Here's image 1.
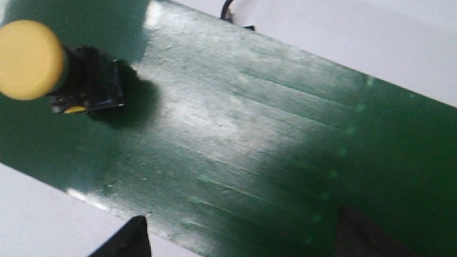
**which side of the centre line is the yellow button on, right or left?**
left

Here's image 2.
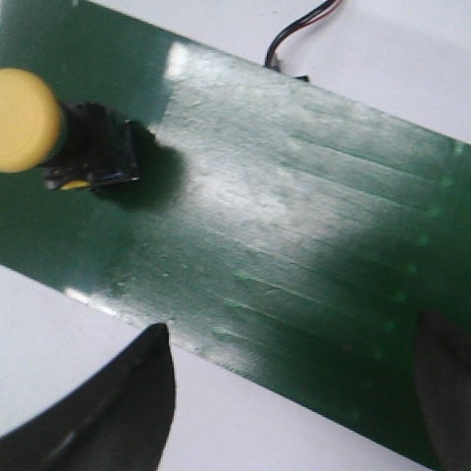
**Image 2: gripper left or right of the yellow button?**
right

